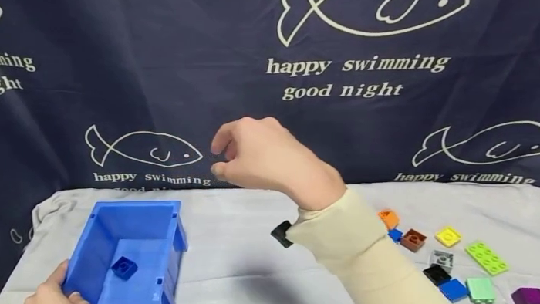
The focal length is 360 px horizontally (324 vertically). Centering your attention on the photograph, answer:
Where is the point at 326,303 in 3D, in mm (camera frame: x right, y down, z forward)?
(91, 269, 559)

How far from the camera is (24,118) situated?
0.652 metres

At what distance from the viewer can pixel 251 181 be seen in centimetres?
35.2

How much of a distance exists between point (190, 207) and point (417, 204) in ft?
1.456

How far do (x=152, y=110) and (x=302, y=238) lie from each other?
15.23 inches

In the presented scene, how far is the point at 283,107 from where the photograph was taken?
61.2cm

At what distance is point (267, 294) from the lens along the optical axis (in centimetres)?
57.5

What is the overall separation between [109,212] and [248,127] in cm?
38.4

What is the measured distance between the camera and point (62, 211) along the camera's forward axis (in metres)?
0.721

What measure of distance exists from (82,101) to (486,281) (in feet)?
2.497

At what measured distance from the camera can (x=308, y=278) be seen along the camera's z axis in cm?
59.1

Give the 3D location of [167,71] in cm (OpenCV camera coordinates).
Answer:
(-15.5, -13.2, 55.5)

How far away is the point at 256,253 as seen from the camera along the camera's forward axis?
0.628 m

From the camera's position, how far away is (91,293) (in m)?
0.543

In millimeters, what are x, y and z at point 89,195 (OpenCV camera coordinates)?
(-406, 106, 776)

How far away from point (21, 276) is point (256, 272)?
42.7cm

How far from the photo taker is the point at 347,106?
62.5 cm

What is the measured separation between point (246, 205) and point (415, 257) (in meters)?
0.322
